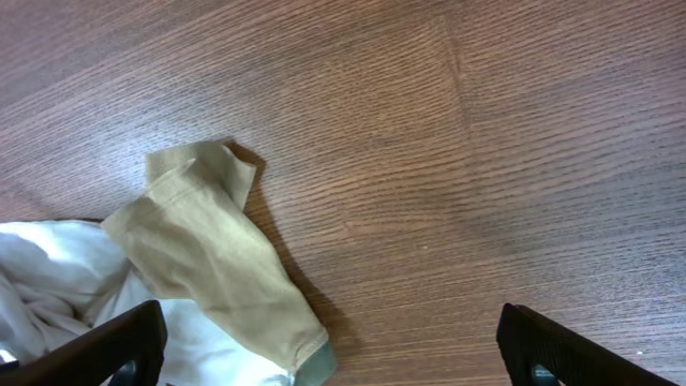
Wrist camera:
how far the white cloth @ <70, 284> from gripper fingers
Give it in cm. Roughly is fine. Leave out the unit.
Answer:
24
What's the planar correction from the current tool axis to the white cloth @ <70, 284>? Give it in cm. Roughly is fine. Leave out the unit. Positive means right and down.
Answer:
(-19, 9)
